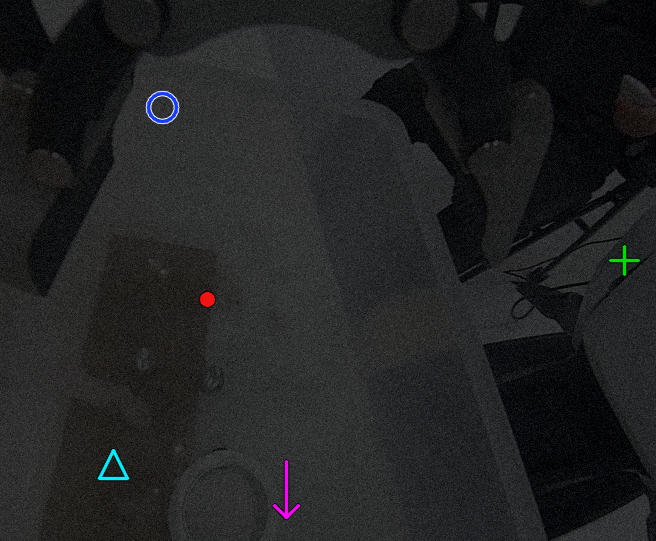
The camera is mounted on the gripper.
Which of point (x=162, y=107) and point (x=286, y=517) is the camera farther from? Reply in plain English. That would be point (x=162, y=107).
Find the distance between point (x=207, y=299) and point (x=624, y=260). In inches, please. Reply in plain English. Around 12.4 inches, point to point.
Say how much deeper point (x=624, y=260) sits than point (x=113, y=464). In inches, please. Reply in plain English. 6.1 inches behind.
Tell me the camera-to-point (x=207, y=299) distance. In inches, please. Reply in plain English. Somewhere near 8.9 inches.
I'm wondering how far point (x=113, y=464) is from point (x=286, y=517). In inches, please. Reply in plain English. 3.3 inches
